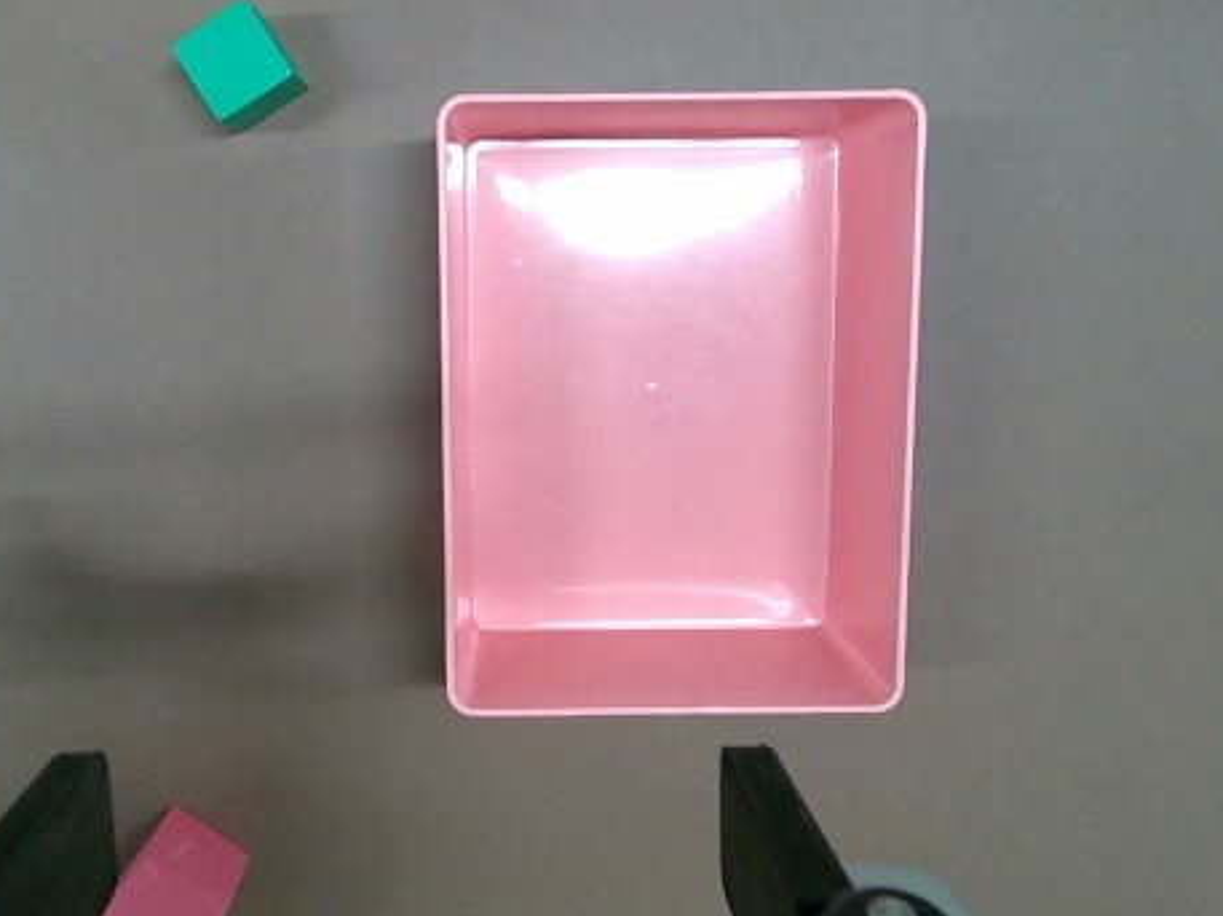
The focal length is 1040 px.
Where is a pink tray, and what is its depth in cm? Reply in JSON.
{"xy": [683, 269], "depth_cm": 61.6}
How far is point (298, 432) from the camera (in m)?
0.635
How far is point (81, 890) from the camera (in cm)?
13.8
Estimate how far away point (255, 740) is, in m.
0.661
